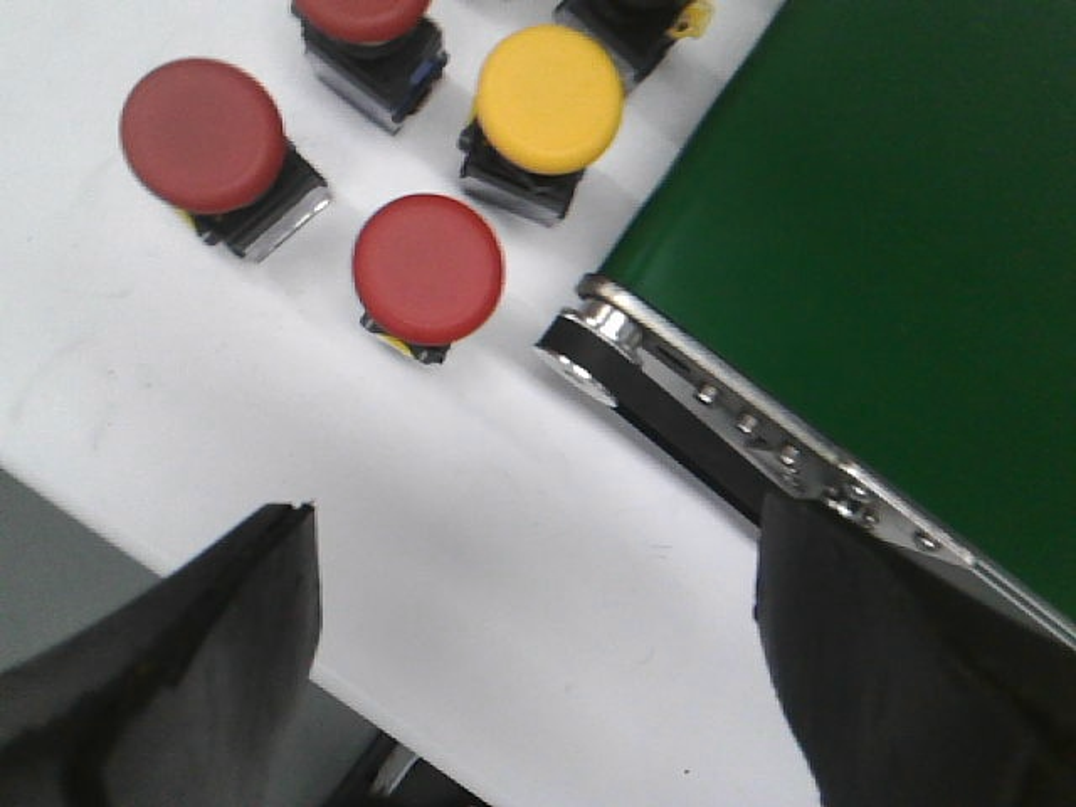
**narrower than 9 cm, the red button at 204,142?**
Yes

